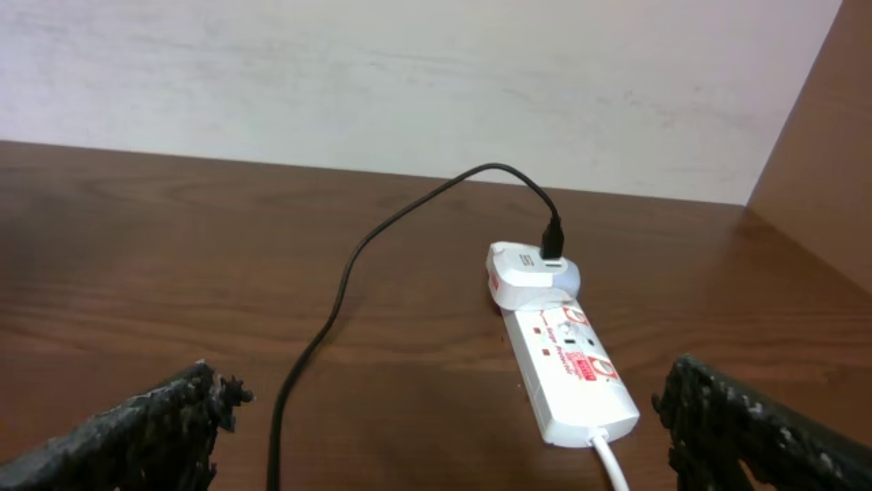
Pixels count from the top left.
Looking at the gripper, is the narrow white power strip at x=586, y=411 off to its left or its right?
Right
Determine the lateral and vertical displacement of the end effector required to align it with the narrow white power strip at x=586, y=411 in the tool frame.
9.6 cm right, then 13.9 cm down
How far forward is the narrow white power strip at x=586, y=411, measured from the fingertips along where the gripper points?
13.7 cm
